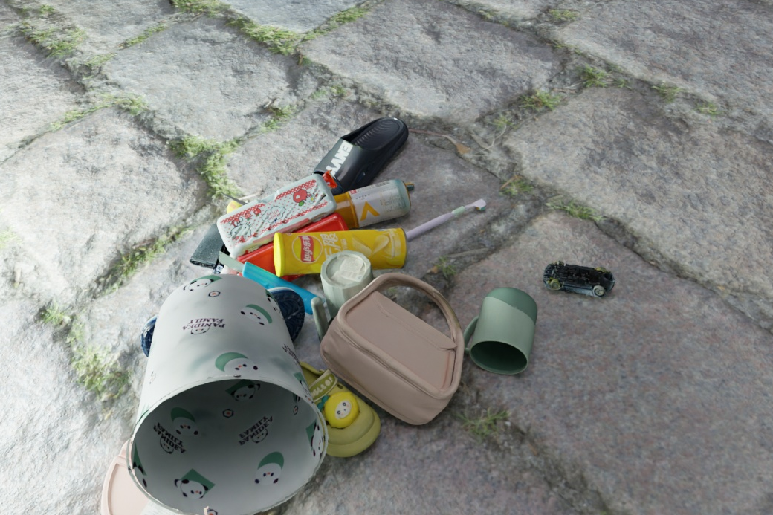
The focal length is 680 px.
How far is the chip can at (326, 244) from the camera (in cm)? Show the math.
Edges: (273, 255), (407, 249)
Actual span across the view ≈ 21.9 cm
Span in the image = √((407 - 273)² + (255 - 249)²) = 134 px
Depth = focal length · actual span / span in the image = 680 · 21.9 / 134 = 111.1 cm
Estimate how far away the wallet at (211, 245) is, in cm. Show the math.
Edges: (215, 223), (191, 263)
Actual span across the view ≈ 8.4 cm
Span in the image = √((215 - 191)² + (263 - 223)²) = 47 px
Depth = focal length · actual span / span in the image = 680 · 8.4 / 47 = 121.5 cm
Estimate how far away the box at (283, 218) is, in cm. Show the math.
Edges: (222, 239), (336, 184)
Actual span across the view ≈ 21.3 cm
Span in the image = √((336 - 222)² + (239 - 184)²) = 127 px
Depth = focal length · actual span / span in the image = 680 · 21.3 / 127 = 114.0 cm
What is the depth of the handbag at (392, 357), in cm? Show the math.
Edges: (338, 310), (457, 389)
Actual span across the view ≈ 20.8 cm
Span in the image = √((457 - 338)² + (389 - 310)²) = 143 px
Depth = focal length · actual span / span in the image = 680 · 20.8 / 143 = 98.9 cm
